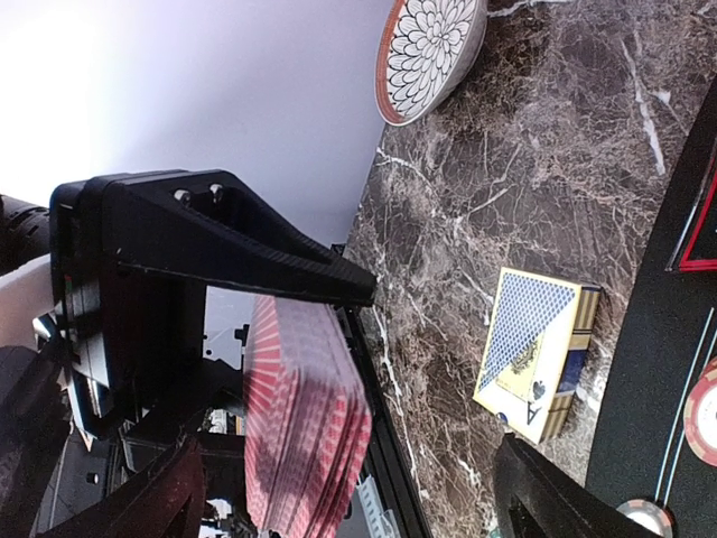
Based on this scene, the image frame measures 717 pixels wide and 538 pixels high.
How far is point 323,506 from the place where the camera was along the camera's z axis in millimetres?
76

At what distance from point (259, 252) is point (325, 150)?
45.8 centimetres

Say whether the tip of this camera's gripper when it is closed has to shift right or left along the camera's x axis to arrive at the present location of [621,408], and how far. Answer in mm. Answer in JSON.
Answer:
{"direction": "right", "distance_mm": 135}

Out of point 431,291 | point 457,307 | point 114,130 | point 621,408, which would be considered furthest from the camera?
point 114,130

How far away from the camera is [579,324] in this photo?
6.78 inches

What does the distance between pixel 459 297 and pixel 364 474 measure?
0.878 ft

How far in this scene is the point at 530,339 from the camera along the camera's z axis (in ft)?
0.645

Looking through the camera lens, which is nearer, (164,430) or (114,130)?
(164,430)

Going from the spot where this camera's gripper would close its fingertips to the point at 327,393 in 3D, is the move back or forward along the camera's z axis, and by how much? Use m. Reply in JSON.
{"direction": "back", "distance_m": 0.020}

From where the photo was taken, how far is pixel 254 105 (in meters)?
0.471

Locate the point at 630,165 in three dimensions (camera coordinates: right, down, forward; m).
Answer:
(0.148, -0.055, 0.159)

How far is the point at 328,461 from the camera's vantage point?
7.2 cm

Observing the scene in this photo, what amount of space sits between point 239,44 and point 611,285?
18.62 inches

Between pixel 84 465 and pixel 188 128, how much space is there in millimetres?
5528

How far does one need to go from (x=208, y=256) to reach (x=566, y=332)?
171 millimetres

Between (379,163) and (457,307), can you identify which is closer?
(457,307)

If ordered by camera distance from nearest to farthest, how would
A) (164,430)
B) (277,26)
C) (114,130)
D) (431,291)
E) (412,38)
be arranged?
(164,430) → (431,291) → (412,38) → (277,26) → (114,130)

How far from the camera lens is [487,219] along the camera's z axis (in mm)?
273

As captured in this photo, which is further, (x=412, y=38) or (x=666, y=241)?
(x=412, y=38)

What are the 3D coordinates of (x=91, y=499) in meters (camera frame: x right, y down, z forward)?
(-3.374, 3.015, 3.628)

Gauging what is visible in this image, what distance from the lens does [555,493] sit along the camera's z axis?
0.062 meters

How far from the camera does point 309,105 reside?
1.591 ft

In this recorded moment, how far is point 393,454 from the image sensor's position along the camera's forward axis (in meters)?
0.366

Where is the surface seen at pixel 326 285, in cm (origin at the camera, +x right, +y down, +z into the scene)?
(-0.6, 0.4, 10.5)

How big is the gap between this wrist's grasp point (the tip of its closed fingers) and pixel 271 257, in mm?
60

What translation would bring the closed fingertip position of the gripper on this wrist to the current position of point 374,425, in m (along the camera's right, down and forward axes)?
(0.030, 0.125, 0.319)

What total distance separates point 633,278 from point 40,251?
10.50 inches
